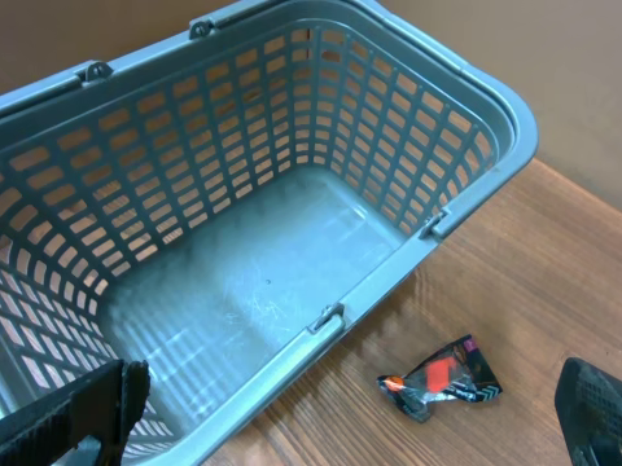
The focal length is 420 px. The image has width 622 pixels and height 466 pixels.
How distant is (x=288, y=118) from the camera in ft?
1.78

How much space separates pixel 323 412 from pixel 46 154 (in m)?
0.37

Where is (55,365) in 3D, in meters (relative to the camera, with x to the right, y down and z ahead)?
(-0.178, 0.093, 0.307)

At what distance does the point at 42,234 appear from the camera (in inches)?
16.17

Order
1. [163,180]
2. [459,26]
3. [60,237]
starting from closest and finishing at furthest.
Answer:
[60,237] → [163,180] → [459,26]

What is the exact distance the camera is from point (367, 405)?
480 millimetres

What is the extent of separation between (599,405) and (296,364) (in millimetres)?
168

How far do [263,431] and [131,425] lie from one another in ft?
1.33

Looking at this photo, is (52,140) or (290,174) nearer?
(52,140)

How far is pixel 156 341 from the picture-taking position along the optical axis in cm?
49.3

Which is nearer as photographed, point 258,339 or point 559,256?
point 258,339

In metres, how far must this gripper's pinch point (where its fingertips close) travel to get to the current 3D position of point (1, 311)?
0.30

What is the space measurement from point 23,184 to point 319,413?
365 millimetres

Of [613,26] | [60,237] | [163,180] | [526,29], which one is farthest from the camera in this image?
[526,29]

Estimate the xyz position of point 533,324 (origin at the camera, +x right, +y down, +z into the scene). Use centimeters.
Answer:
(29.8, 12.3, 53.7)

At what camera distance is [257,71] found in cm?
46.5

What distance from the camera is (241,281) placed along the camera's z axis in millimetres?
533

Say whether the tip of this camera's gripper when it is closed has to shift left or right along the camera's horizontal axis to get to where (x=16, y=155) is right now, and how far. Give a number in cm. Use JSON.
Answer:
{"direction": "left", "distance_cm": 24.2}

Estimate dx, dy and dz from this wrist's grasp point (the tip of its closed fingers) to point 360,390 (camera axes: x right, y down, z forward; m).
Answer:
(0.052, 0.151, 0.395)

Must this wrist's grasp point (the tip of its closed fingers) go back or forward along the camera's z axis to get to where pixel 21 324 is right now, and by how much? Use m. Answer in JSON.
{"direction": "forward", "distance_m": 0.216}

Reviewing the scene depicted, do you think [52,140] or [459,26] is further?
[459,26]

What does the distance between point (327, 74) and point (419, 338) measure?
0.35m

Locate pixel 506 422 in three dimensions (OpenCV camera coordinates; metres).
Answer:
(0.229, 0.223, 0.472)

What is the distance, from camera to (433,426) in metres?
0.47

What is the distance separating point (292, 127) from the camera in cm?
55.7

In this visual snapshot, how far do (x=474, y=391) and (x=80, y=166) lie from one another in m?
0.47

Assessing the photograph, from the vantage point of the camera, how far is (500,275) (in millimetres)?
576
